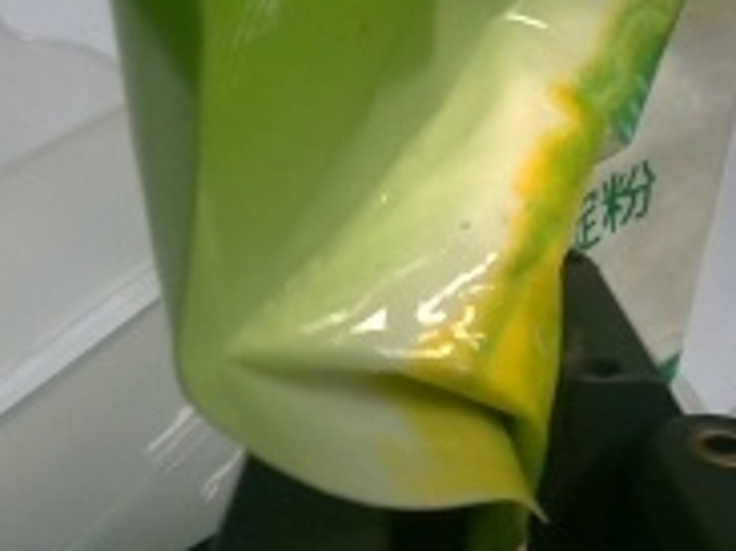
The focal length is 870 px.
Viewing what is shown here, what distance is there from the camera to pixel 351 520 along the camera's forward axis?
2.65 inches

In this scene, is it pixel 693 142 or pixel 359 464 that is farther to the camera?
pixel 693 142

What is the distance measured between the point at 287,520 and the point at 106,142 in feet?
0.580

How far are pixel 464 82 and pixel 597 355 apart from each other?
0.097 ft

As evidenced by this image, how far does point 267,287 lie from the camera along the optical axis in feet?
0.229

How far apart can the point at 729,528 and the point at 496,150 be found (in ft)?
0.113

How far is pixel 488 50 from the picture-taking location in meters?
0.076

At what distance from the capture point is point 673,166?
14.2cm

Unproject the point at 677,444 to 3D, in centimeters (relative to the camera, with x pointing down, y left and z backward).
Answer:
(1.4, -2.6, -7.2)

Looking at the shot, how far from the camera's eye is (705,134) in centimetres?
14.4

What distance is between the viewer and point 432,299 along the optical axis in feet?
0.228

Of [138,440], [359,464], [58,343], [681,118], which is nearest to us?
[359,464]

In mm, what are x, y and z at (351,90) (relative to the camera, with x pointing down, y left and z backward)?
(-15, 1, -69)

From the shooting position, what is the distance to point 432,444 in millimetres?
70

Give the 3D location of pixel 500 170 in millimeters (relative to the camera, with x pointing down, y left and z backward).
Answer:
(-9, -11, -73)

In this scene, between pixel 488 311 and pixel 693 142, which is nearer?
pixel 488 311

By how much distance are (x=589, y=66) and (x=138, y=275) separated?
20.5 cm

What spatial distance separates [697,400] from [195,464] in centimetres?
15.6

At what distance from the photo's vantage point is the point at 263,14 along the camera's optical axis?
0.064 metres

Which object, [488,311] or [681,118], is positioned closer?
[488,311]

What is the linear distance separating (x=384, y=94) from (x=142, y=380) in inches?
5.34

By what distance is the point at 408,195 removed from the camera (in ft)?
0.236

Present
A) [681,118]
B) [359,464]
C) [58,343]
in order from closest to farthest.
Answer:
1. [359,464]
2. [681,118]
3. [58,343]
